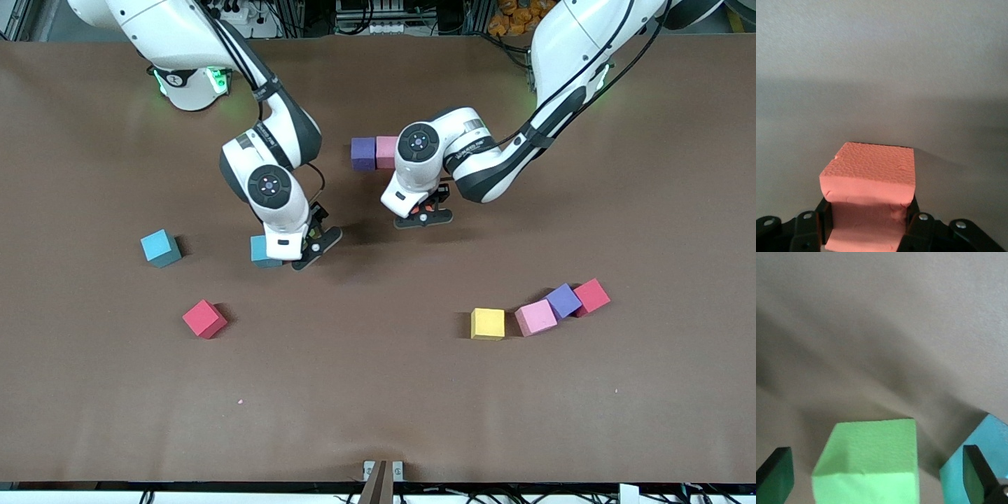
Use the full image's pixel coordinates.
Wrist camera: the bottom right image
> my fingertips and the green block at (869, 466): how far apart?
Estimated at 0.5 inches.
